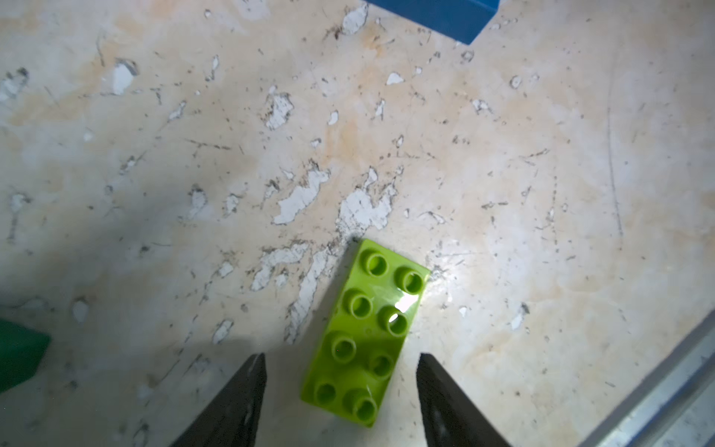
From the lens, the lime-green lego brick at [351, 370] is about 9.8 centimetres away.
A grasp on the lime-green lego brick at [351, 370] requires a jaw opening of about 3.0 centimetres.
